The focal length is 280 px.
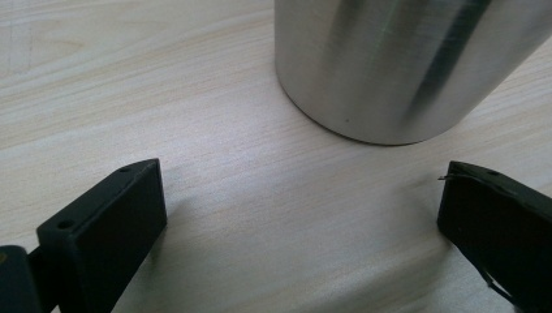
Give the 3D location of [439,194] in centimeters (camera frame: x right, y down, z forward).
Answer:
(6.5, 1.5, 11.1)

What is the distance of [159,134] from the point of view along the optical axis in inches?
4.89

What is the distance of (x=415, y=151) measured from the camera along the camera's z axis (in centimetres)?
11.8

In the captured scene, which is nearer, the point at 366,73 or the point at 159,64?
the point at 366,73

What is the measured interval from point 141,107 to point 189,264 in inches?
2.94

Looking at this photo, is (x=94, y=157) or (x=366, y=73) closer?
(x=366, y=73)

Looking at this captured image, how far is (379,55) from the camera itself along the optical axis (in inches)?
3.22

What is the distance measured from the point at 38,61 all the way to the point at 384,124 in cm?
16.9

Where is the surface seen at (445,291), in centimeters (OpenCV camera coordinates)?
(5.9, 4.6, 9.7)

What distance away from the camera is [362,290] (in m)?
0.10

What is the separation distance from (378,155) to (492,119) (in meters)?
0.06

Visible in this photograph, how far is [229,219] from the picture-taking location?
0.11 metres

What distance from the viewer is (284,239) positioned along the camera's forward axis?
10.5cm

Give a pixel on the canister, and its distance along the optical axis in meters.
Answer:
(397, 64), 0.082 meters

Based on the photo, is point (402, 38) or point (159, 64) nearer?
point (402, 38)

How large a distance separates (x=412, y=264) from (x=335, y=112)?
62 mm

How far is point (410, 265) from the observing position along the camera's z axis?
0.329 ft

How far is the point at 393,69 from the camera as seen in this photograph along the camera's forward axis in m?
0.08
